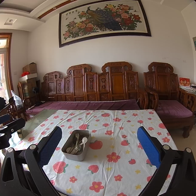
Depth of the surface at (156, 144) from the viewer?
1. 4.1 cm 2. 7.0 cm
2
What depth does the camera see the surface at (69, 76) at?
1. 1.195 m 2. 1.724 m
2
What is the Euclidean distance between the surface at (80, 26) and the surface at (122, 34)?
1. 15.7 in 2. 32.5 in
2
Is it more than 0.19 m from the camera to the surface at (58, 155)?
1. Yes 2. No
1
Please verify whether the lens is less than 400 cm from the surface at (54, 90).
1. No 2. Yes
2
